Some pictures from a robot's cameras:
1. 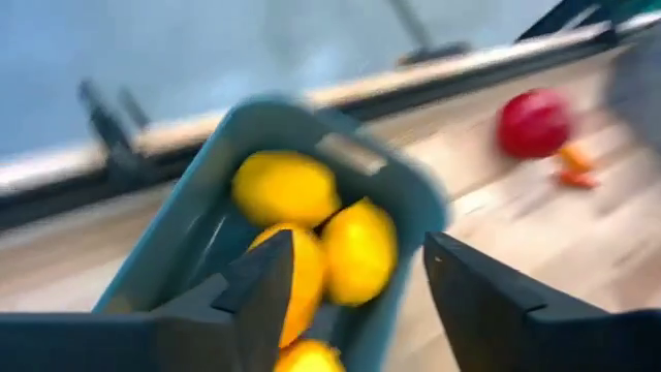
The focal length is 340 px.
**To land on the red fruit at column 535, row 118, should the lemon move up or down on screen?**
up

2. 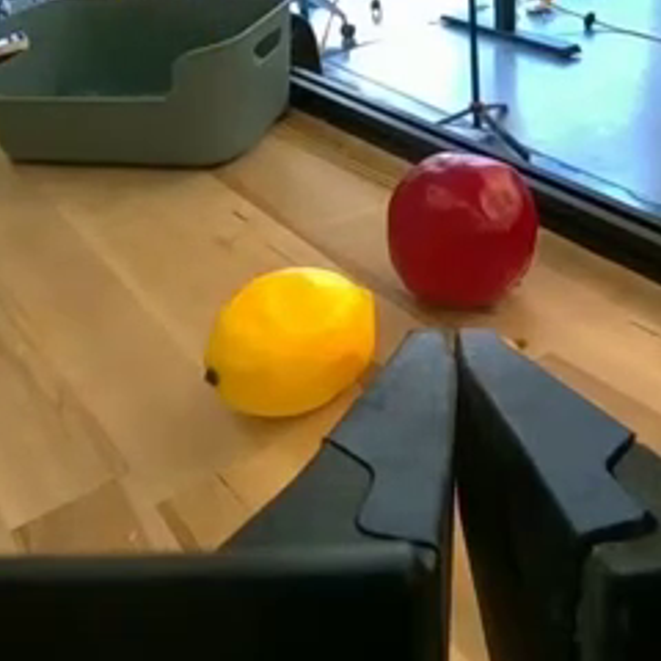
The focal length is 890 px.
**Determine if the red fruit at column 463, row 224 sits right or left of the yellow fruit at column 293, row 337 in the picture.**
right

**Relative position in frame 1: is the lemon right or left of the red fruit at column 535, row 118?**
left

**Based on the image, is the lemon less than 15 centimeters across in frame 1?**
yes

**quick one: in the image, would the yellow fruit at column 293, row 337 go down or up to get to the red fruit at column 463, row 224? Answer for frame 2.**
up

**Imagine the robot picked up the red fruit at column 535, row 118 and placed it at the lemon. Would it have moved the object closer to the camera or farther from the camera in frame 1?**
closer

